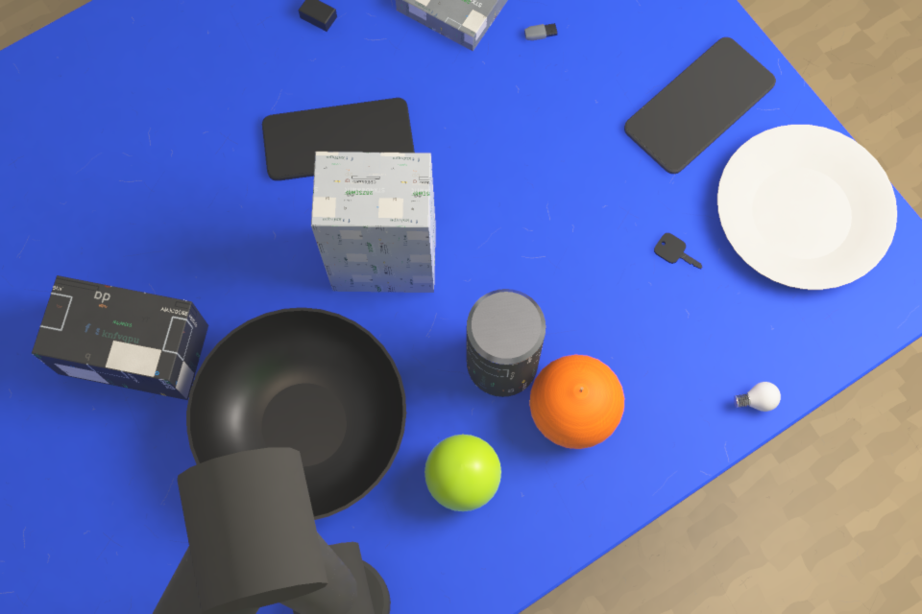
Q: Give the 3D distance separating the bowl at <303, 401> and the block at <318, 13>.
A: 0.397 m.
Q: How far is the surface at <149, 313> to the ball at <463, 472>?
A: 0.308 m.
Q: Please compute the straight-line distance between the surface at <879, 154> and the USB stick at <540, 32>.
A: 0.935 m.
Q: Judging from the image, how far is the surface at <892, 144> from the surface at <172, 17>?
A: 1.219 m.
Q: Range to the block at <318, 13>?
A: 1.200 m.
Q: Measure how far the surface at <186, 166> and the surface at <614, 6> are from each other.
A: 0.461 m.
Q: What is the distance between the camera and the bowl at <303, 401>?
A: 1.090 m.
